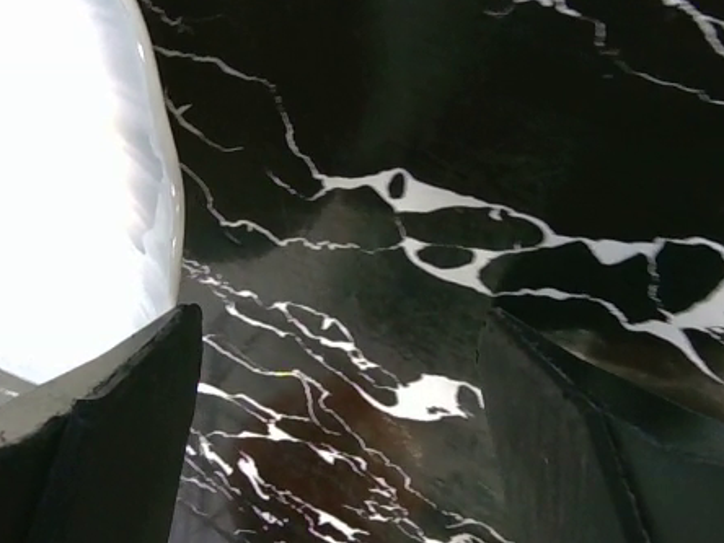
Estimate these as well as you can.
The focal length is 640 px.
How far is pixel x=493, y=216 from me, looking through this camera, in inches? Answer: 5.4 in.
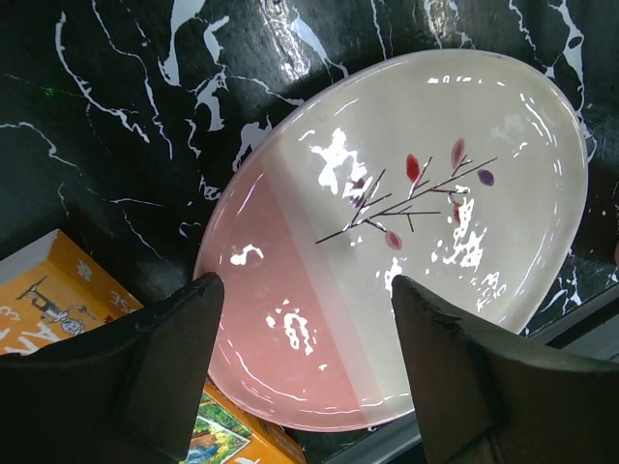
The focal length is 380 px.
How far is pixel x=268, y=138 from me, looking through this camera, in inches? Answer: 5.3 in.
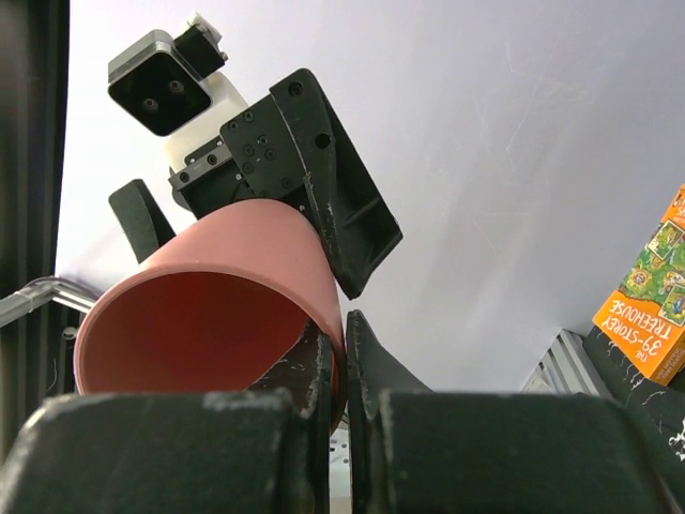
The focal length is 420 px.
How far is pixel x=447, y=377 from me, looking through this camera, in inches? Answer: 30.2 in.
